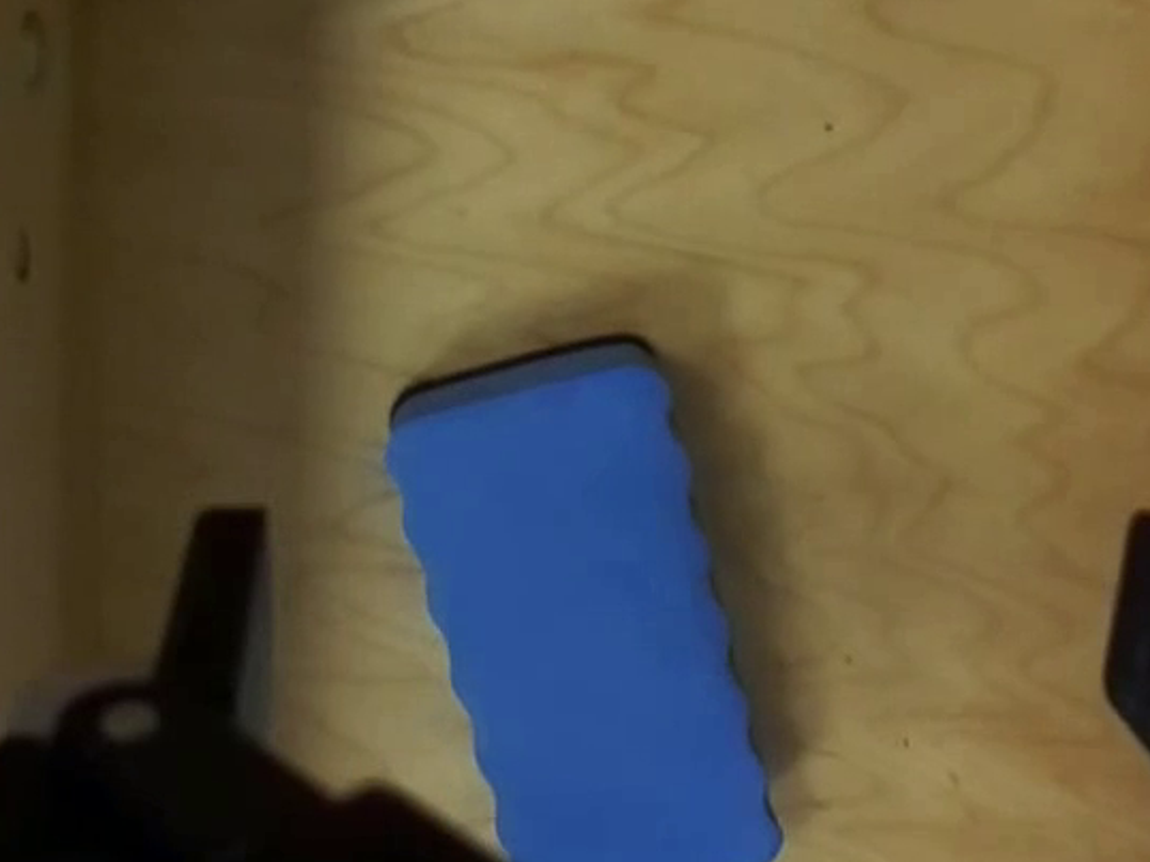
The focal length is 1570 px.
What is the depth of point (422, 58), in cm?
29.7
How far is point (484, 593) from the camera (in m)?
0.316
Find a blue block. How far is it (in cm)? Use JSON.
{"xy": [539, 460], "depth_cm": 30.4}
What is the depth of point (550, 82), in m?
0.297
